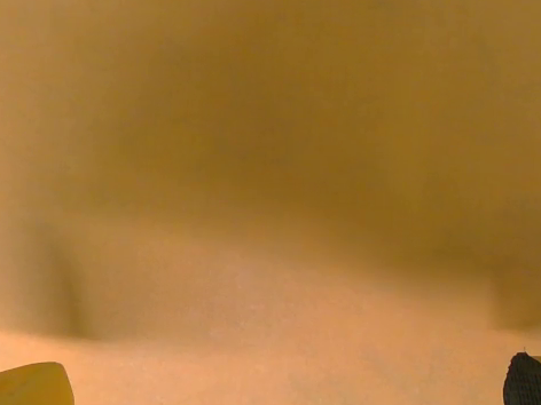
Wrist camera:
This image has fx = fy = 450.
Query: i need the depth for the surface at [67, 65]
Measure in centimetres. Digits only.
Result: 9.0
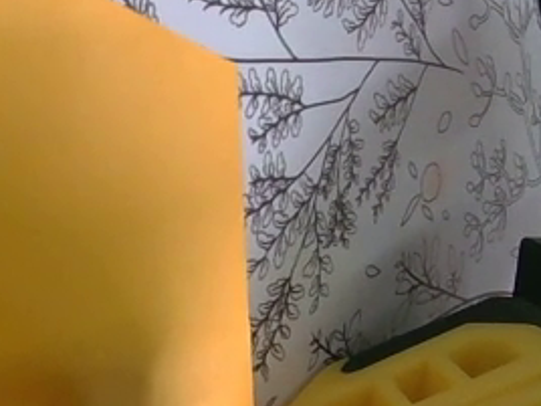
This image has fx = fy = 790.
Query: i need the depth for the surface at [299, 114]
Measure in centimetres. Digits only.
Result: 13.7
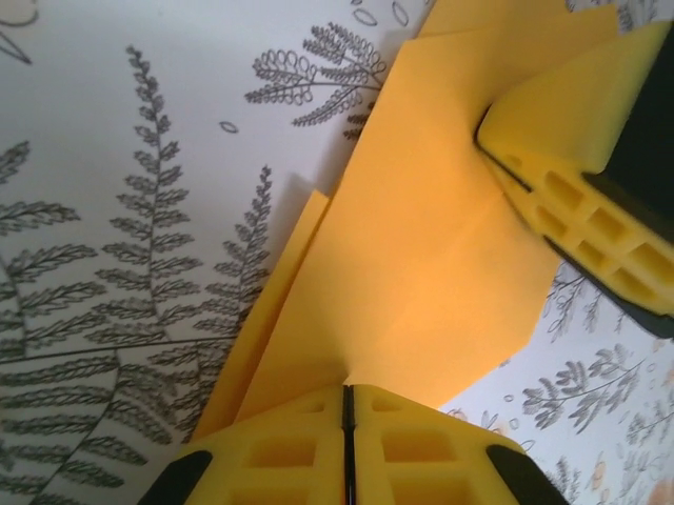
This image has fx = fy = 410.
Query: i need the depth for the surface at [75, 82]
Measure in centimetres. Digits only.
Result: 6.0
